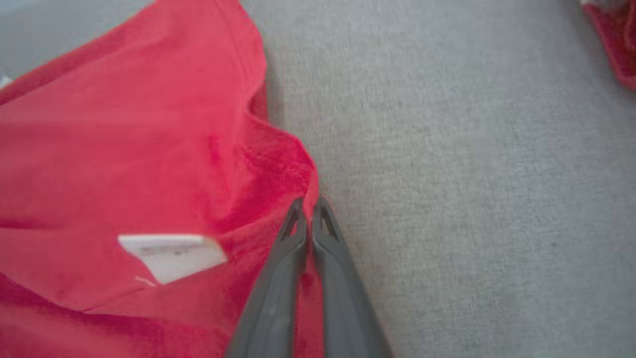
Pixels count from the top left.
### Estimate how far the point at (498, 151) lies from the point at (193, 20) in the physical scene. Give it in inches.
8.7 inches

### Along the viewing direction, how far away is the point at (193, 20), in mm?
175 millimetres

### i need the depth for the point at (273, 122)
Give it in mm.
143 millimetres

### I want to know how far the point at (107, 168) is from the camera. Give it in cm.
14.3 centimetres

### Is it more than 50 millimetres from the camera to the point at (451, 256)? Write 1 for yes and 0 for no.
1

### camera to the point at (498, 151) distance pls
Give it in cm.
12.7 centimetres

